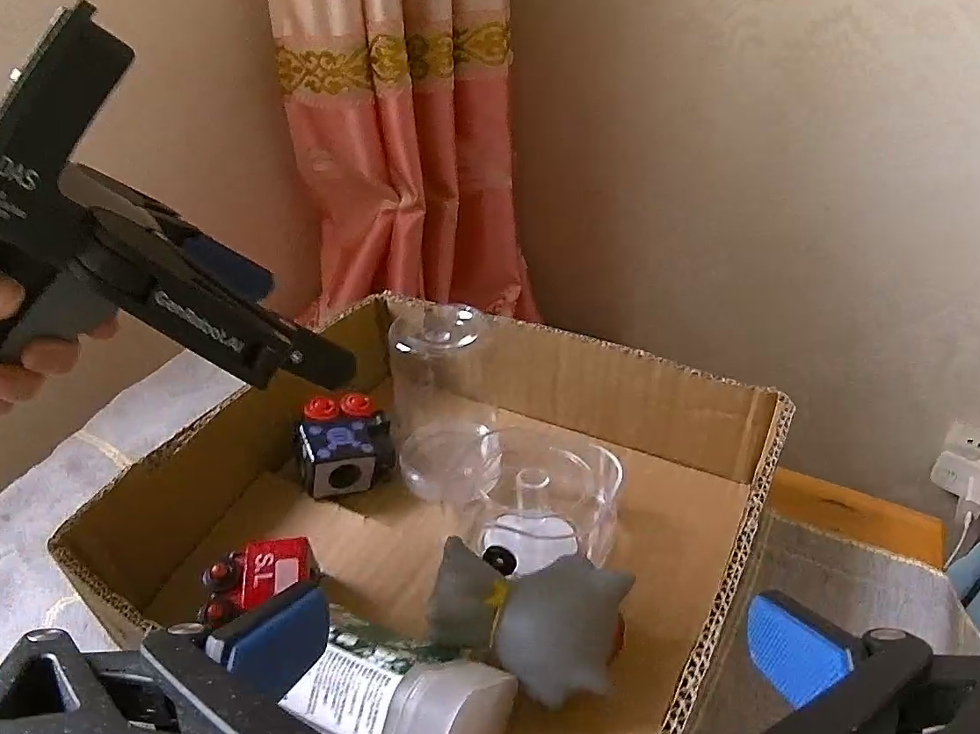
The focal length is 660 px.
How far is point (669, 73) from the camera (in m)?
0.717
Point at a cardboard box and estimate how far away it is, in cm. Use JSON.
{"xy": [697, 442], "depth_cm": 34.9}
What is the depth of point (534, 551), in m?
0.259
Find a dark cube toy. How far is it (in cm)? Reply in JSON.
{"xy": [345, 453], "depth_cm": 31.6}
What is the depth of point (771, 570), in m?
0.319
